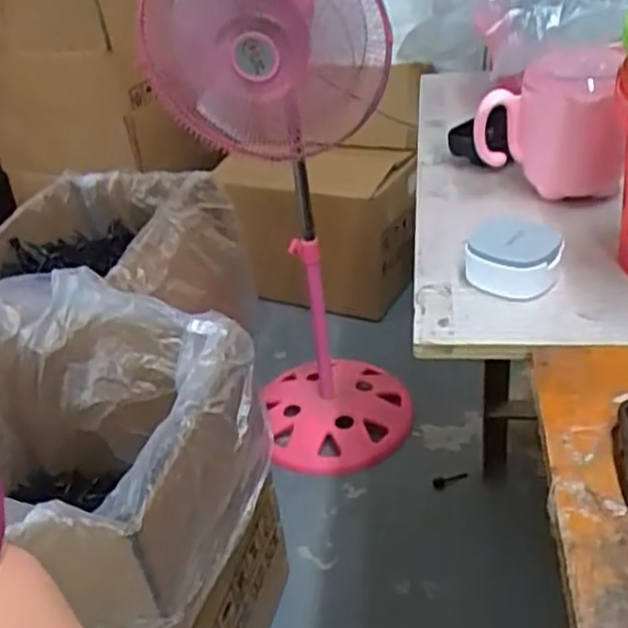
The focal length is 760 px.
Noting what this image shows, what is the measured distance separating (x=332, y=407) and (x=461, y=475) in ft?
0.90

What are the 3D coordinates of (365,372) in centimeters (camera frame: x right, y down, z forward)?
(10.2, 11.5, 150.1)

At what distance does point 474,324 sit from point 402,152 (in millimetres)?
1195

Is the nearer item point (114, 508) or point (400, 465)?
point (114, 508)

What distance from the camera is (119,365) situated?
0.94m

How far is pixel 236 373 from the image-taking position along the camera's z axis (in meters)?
0.86

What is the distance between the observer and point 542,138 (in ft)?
1.82

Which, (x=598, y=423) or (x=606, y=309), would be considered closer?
(x=598, y=423)

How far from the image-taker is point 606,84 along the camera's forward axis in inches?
19.18

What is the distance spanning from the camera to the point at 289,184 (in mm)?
1511

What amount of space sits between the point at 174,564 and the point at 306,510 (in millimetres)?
597

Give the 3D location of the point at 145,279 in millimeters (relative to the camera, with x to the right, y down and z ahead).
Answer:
(-249, -52, 1118)

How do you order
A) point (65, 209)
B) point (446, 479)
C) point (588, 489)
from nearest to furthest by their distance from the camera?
point (588, 489) → point (446, 479) → point (65, 209)

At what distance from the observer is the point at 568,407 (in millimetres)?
381

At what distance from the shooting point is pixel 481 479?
1.26m

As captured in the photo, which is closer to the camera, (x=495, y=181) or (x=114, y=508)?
(x=495, y=181)

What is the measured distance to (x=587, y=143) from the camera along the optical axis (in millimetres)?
522

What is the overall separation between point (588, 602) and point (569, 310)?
0.20m

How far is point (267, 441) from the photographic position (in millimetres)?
976

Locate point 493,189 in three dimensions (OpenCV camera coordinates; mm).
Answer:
(138, -95, 584)

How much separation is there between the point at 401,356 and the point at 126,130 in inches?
32.42

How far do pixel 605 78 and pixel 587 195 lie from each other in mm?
91

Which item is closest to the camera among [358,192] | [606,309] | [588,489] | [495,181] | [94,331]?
[588,489]
